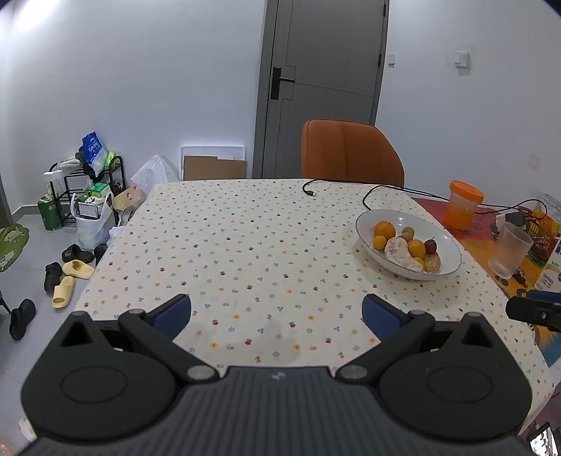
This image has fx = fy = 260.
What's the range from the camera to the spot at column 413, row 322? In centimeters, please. About 8.3 centimeters
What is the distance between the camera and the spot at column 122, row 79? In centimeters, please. About 132.6 centimeters
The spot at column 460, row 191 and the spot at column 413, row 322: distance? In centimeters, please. About 60.0 centimeters
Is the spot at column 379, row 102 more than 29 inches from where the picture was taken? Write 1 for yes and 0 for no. 1
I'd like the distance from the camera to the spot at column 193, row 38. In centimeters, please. About 128.0 centimeters
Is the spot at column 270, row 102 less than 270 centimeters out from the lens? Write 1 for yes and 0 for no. 1
